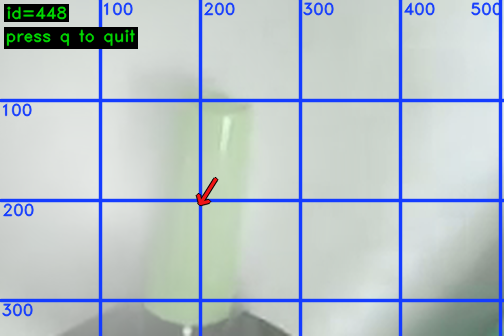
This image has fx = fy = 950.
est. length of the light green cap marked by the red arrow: 0.03 meters
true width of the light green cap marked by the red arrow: 0.01 meters
